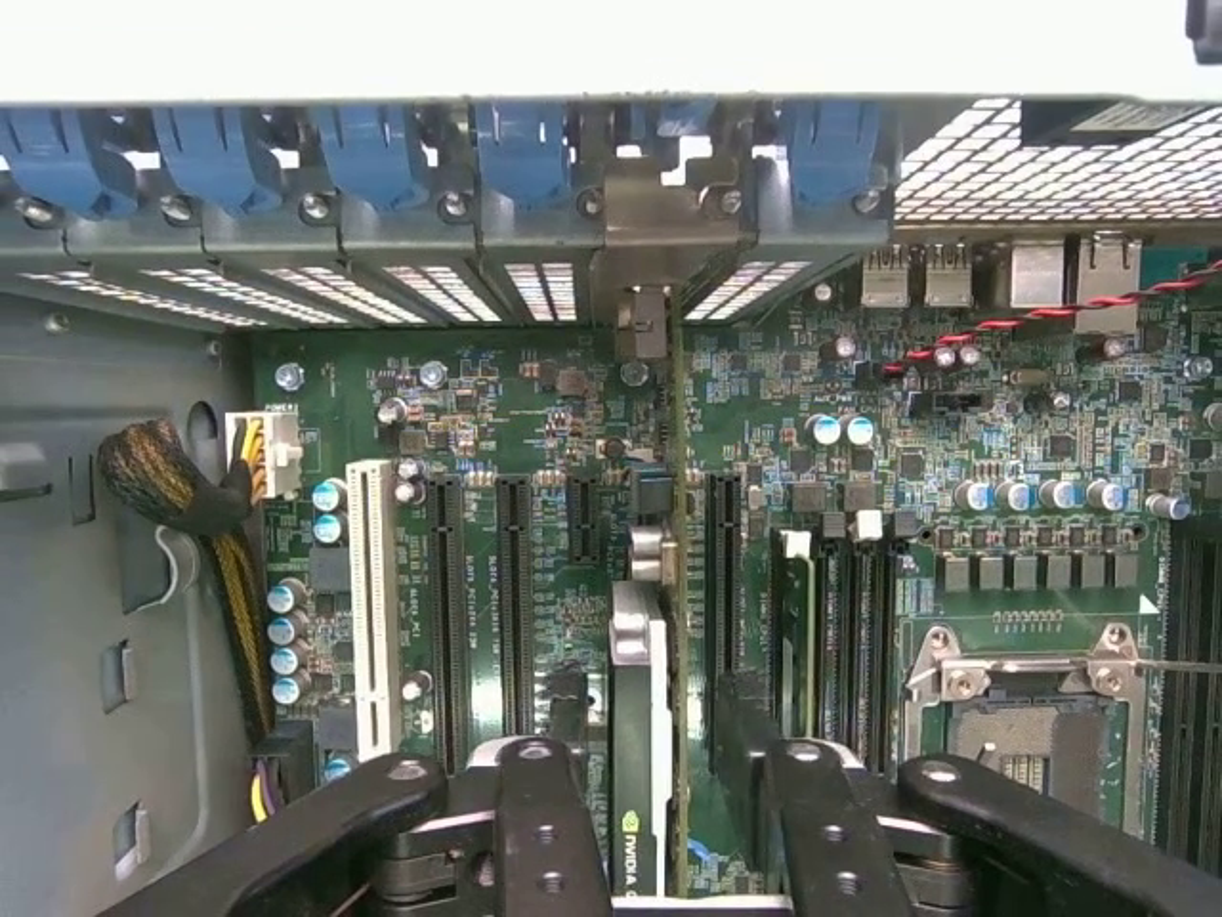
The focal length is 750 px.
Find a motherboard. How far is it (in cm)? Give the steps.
Position in the image: (923, 545)
Edge pixels: (270, 627), (1170, 552)
Span in the image = √((1170 - 270)² + (627 - 552)²) = 903 px
Actual span ≈ 27.2 cm
Depth = focal length × actual span / span in the image = 750 × 27.2 / 903 = 22.6 cm
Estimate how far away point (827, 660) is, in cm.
22.8
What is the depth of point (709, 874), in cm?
23.2
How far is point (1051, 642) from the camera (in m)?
0.230
